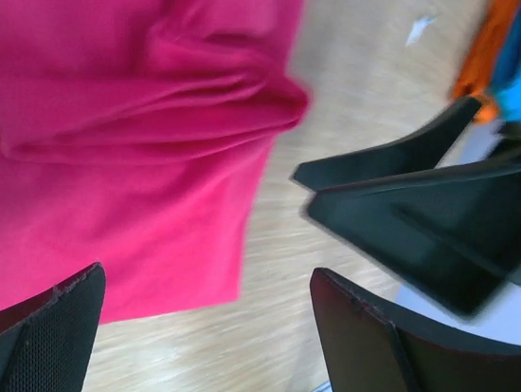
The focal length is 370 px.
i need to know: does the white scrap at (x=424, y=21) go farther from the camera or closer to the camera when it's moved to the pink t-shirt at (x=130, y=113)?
Closer

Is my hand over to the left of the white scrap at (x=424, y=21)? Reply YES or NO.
YES

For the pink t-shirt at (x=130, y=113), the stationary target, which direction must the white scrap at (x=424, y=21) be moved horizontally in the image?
Left

